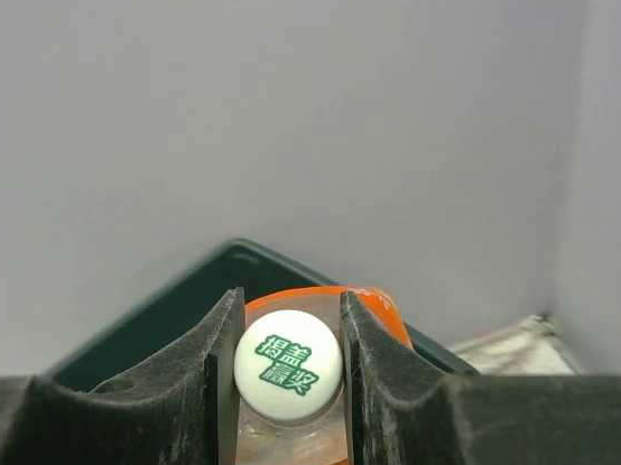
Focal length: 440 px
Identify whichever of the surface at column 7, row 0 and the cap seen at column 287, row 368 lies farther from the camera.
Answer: The surface at column 7, row 0.
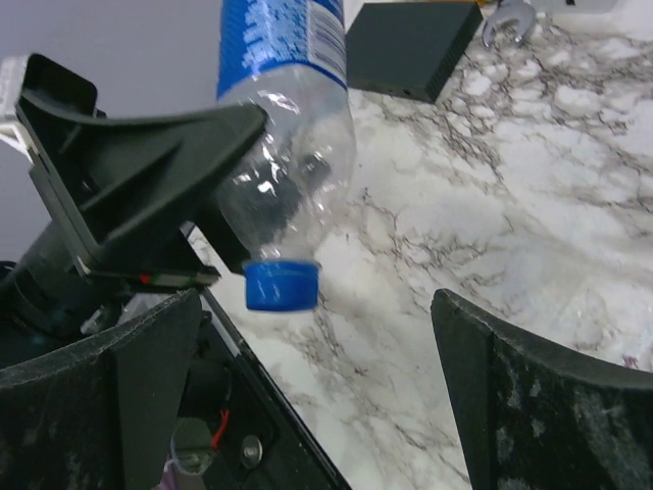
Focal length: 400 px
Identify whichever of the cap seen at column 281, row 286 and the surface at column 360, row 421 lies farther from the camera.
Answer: The surface at column 360, row 421.
